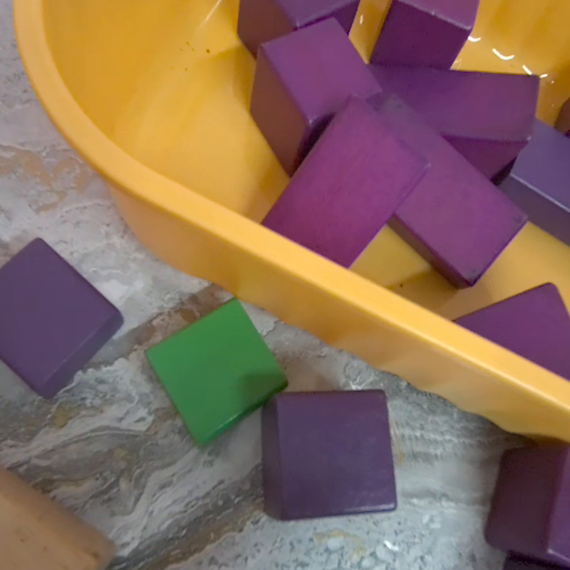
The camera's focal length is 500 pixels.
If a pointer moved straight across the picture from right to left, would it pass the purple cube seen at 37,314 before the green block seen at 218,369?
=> No.
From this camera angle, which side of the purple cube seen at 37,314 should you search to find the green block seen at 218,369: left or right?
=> Right.
